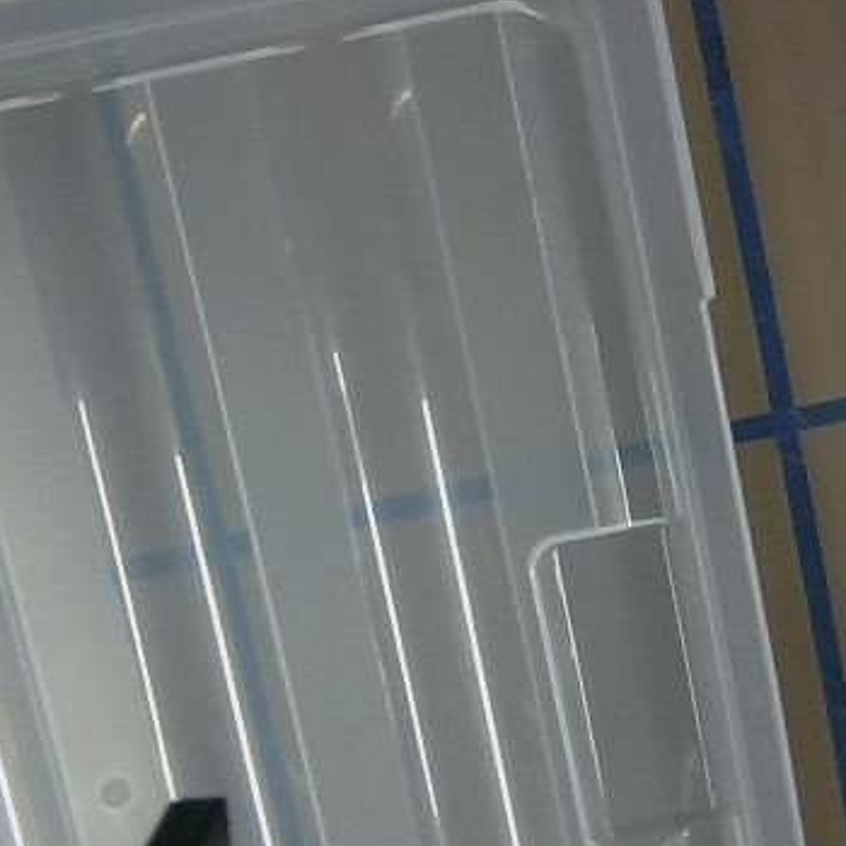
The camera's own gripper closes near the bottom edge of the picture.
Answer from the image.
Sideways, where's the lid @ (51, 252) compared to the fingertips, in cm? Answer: 17 centimeters left to line up with the lid @ (51, 252).
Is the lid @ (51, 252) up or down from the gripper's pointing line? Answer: To aim directly at the lid @ (51, 252), the end effector must shift, in its own frame, up.
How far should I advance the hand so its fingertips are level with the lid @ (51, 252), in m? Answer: 0.25 meters in the pointing direction.
